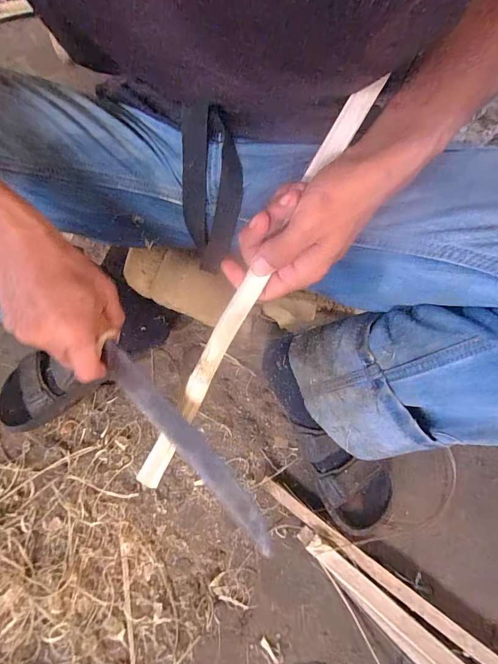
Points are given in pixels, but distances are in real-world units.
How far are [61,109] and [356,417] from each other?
417 mm

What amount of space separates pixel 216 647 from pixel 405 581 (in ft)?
0.802

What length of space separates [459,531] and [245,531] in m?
0.284

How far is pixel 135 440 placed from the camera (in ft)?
1.692

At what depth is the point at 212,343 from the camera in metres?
0.277

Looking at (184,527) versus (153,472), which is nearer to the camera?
(153,472)

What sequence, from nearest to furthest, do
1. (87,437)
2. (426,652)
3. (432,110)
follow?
(432,110) → (426,652) → (87,437)

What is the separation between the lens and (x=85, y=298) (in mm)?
270

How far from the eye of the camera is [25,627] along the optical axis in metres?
0.414

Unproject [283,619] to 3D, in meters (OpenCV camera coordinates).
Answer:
(0.042, 0.359, 0.432)

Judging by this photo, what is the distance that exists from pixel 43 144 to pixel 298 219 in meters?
0.259

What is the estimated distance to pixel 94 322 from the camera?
10.78 inches

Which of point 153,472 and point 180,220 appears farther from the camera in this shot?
point 180,220

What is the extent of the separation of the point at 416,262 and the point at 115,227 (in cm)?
29.5

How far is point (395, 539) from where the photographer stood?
46.1 centimetres

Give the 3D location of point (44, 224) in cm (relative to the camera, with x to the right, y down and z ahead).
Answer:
(-15.4, -8.0, 26.2)

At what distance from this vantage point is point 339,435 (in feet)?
1.330

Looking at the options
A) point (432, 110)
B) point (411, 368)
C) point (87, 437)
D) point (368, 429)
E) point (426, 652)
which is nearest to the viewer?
point (432, 110)

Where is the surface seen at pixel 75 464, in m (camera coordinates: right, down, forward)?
(-0.253, 0.194, 0.499)

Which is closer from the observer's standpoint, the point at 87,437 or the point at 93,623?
the point at 93,623

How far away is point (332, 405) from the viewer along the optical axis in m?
0.397

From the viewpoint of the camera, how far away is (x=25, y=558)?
0.441 m

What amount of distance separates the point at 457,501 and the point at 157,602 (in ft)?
1.377
